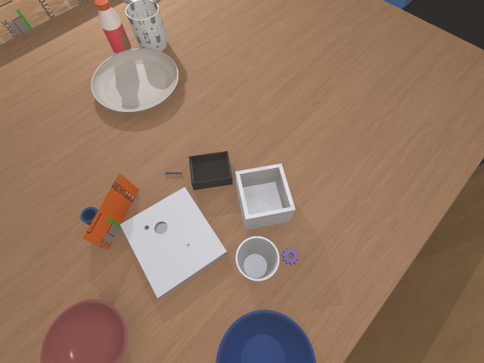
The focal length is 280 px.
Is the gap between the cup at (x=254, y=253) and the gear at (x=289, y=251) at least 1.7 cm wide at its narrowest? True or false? true
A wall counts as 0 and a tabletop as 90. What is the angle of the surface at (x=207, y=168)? 90 degrees
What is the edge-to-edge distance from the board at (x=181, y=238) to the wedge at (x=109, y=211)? 0.5 cm
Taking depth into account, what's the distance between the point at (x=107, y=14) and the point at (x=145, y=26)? 8.4 cm
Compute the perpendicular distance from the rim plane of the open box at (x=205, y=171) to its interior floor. 2.8 cm
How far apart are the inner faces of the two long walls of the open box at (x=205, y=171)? 5.9 cm
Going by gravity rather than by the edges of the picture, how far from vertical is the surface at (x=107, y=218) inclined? 16 degrees
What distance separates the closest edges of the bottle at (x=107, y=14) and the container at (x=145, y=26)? 1.7 cm
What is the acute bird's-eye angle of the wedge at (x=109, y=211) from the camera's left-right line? 73 degrees
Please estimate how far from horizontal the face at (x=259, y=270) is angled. 0 degrees
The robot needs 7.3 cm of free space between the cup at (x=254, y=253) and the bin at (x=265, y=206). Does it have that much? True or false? false
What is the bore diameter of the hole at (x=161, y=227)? 2.5 cm
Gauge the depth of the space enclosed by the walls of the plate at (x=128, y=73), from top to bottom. 2.0 cm
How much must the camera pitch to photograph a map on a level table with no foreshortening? 26 degrees
